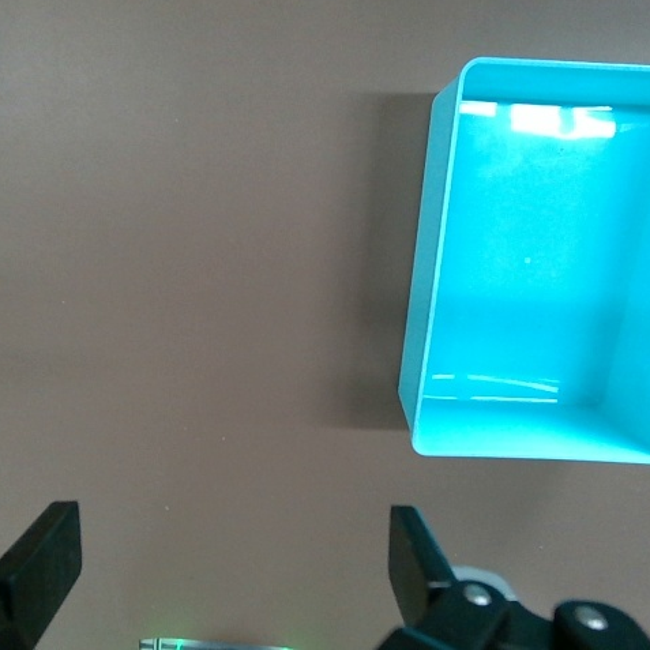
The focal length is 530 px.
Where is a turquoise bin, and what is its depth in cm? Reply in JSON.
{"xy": [558, 333], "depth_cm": 52.9}
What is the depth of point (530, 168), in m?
0.486
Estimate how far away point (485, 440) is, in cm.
47.5
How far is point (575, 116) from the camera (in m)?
0.473
